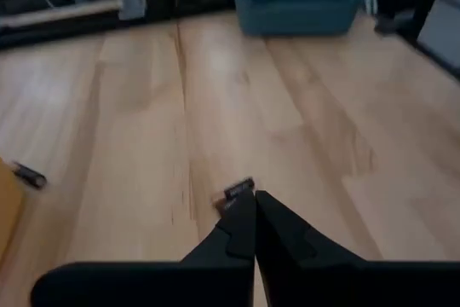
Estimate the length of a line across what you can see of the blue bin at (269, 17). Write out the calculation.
True size ≈ 17.5 cm
Edges: (238, 17), (353, 17)
Size in the image = 353 - 238 = 115 px
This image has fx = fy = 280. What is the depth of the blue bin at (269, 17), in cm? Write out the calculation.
Distance from the camera = focal length · true size / size in the image = 280 · 17.5 / 115 = 42.6 cm
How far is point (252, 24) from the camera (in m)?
0.439
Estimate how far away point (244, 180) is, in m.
0.263
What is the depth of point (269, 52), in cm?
42.5
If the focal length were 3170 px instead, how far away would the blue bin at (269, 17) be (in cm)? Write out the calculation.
Distance from the camera = focal length · true size / size in the image = 3170 · 17.5 / 115 = 482.4 cm
